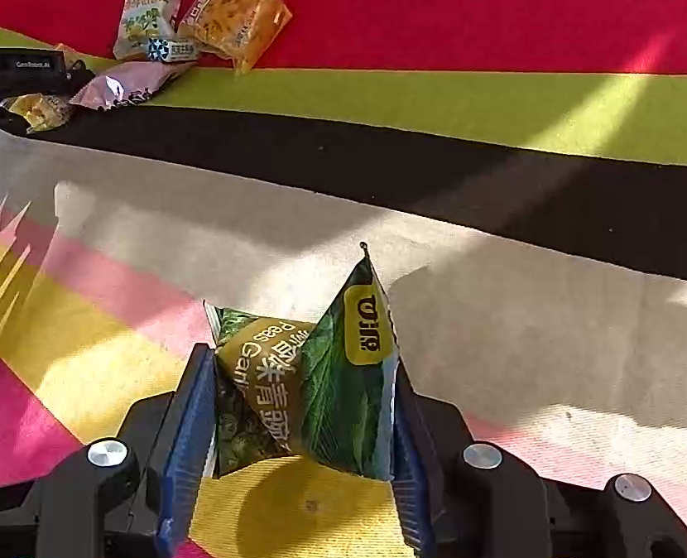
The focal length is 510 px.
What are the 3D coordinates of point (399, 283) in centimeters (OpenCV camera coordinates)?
(1.8, 0.2, 16.2)

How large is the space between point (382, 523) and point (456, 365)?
0.157 feet

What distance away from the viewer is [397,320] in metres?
0.15

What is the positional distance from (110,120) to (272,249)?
0.19 metres

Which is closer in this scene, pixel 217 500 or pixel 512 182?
pixel 217 500

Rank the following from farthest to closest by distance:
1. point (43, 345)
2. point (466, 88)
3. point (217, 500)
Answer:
point (466, 88)
point (43, 345)
point (217, 500)

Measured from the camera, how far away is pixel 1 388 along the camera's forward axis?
17.4cm

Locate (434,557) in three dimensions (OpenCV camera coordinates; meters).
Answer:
(0.015, 0.043, 0.069)

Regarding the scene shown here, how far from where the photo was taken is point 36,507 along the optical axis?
0.07 metres

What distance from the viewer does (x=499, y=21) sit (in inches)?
8.43

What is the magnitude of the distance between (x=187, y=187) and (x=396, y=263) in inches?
4.41

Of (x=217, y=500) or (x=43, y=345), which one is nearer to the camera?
(x=217, y=500)

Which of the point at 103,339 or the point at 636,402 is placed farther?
the point at 103,339

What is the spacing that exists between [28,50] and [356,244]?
227 mm

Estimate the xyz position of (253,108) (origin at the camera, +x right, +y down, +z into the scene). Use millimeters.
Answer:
(-46, -89, 254)

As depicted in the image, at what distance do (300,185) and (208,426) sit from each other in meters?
0.12

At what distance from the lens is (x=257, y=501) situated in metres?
0.13

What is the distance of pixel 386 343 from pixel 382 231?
83 mm

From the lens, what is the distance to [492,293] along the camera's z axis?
0.15 metres

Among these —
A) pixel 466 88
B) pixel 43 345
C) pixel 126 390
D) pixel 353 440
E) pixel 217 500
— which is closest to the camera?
pixel 353 440

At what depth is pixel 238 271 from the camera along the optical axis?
18.2 cm

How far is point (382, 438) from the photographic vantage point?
0.10 metres

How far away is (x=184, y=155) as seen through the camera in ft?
0.80
